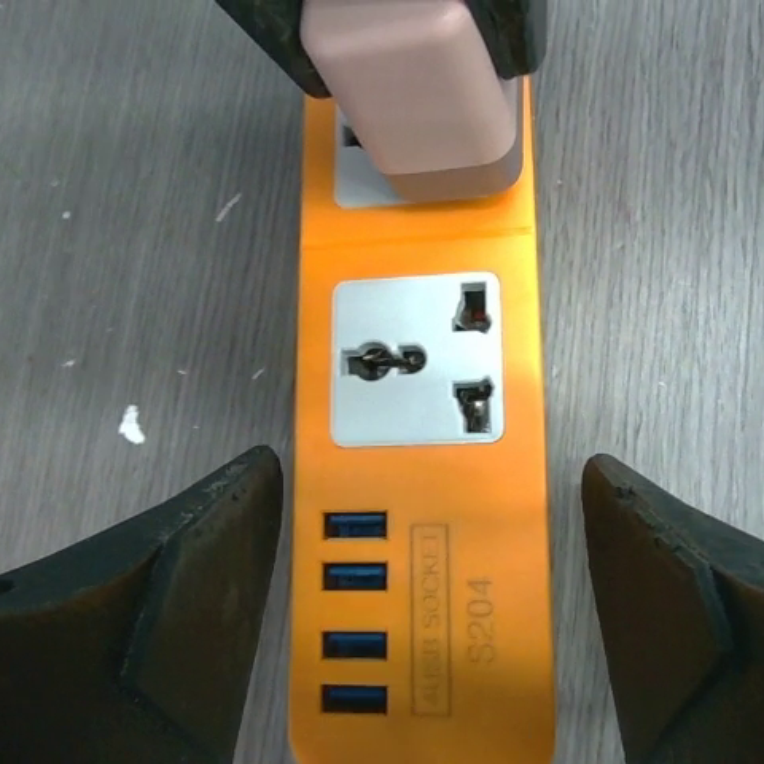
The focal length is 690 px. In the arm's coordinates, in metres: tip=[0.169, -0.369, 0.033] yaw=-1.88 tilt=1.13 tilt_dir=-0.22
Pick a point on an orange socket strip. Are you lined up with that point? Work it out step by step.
Orange socket strip: at (420, 680)
Where the gripper would land, going straight down: (430, 468)
Gap right in the picture ~ 0.002 m
Gap up in the picture ~ -0.040 m
Picture right, in the arm's axes = (cos(yaw), sin(yaw)) = (cos(-1.88), sin(-1.88)) = (-0.304, -0.953)
Picture up, in the arm's axes = (-sin(yaw), cos(yaw)) = (0.953, -0.304)
Move = gap right * picture right + gap up * picture up = 0.002 * (-0.304, -0.953) + (-0.040) * (0.953, -0.304) = (-0.039, 0.010) m
Target = tip + move = (0.169, -0.369) + (-0.039, 0.010) = (0.130, -0.359) m
Distance to move = sqrt((-0.039)**2 + 0.010**2) = 0.040 m
Lined up (within 0.02 m)? 0.040 >= 0.02, so no
